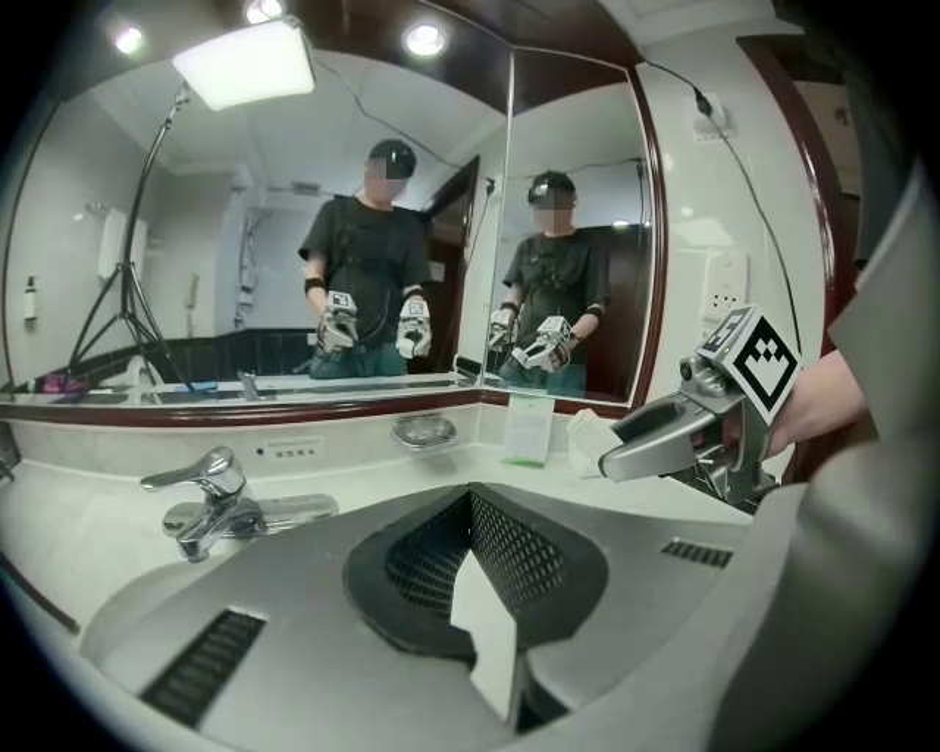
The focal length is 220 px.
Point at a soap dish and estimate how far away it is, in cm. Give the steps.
Pixel: (423, 431)
Endpoints: (394, 434), (454, 428)
Size in pixels = sqrt((454 - 394)**2 + (434 - 428)**2) = 60 px
True size ~ 10.5 cm
Depth = focal length * true size / size in pixels = 220 * 10.5 / 60 = 38.5 cm
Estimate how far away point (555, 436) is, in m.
0.46
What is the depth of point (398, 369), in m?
0.99
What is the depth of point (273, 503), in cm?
23.8
